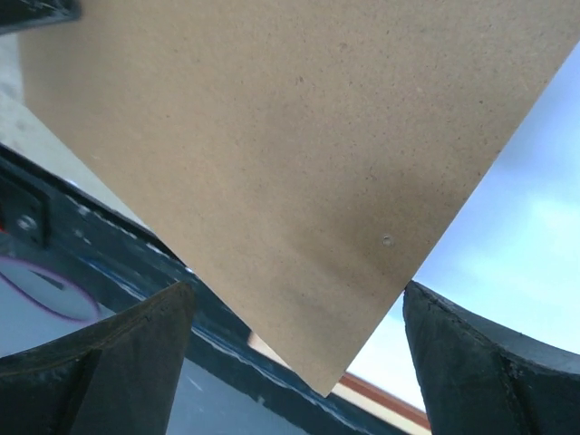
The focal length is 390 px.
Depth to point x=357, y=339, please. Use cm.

The depth is 16.8 centimeters.

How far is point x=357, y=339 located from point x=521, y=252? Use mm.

About 108 millimeters, straight-line.

